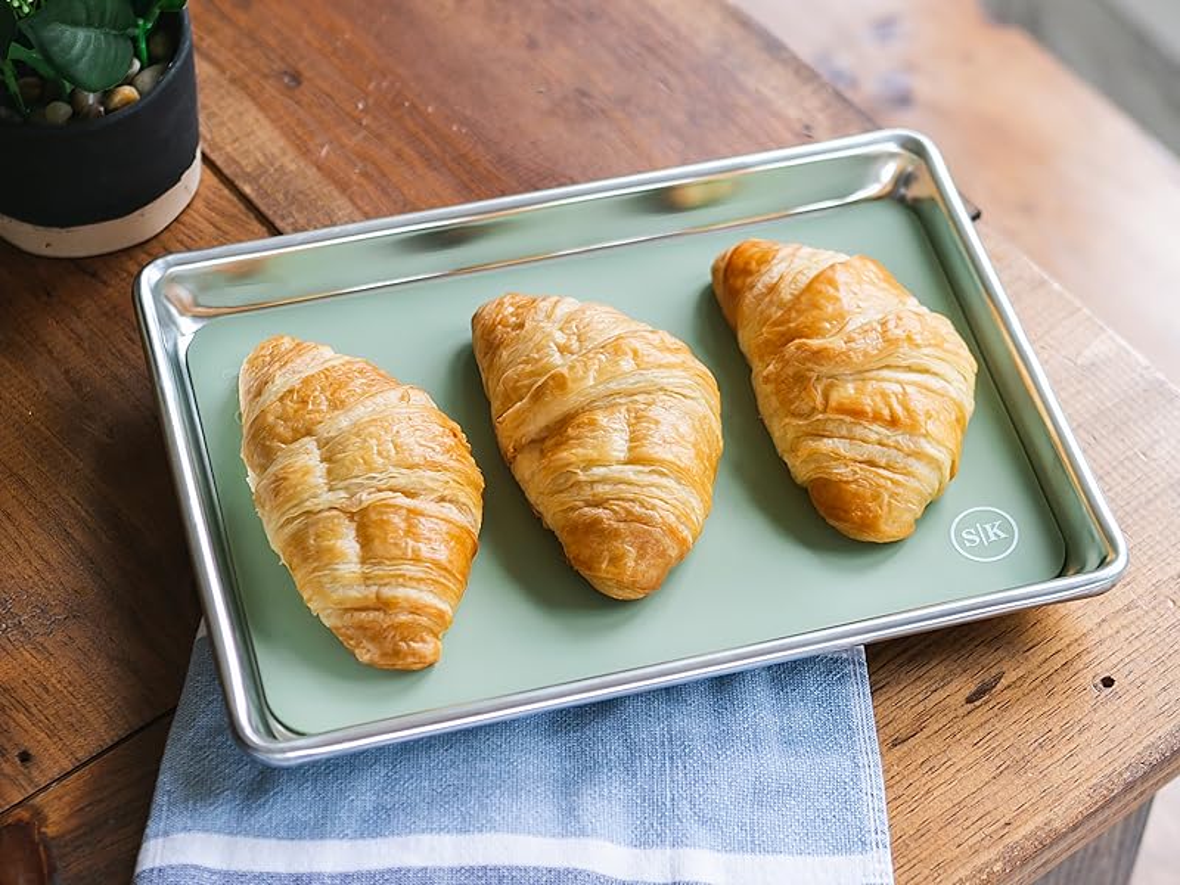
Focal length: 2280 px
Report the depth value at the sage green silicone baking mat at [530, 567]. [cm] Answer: 81.6 cm
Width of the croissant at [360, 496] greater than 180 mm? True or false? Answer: false
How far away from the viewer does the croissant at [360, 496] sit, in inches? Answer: 31.4 in
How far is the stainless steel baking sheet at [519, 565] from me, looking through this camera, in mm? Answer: 816 mm
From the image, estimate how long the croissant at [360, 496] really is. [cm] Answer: 12.4 cm
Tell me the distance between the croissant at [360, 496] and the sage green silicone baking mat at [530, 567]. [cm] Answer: 6.7 cm
